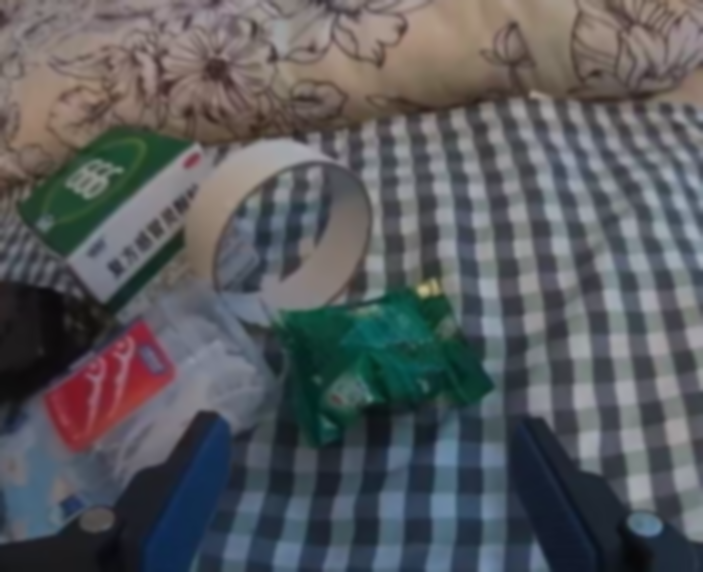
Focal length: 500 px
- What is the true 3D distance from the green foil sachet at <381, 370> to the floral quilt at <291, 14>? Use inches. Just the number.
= 10.2
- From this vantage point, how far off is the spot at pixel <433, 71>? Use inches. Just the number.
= 11.4
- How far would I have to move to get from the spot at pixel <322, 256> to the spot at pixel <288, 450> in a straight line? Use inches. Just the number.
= 4.0
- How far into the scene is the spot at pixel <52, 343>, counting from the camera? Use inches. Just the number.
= 8.5
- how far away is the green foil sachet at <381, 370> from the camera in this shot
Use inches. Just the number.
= 6.9
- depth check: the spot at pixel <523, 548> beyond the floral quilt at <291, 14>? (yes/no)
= no
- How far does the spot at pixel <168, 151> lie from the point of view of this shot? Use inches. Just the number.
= 8.0
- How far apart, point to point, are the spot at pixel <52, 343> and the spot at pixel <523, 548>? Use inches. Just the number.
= 9.0
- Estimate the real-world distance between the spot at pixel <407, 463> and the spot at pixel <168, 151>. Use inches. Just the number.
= 6.4
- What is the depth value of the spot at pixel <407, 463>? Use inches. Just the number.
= 7.0
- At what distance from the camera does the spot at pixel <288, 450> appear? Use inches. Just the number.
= 7.4
